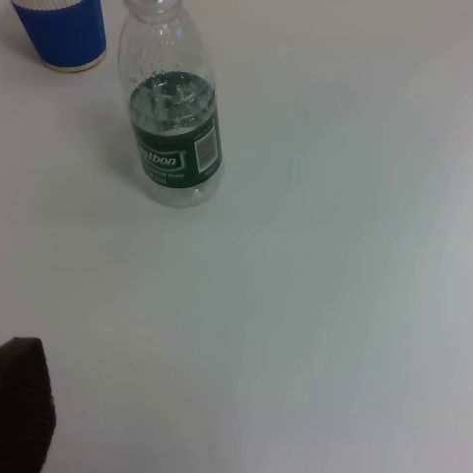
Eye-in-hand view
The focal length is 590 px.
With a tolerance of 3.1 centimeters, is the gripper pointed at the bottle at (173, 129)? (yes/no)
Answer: no
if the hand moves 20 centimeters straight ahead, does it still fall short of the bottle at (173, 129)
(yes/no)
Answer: yes
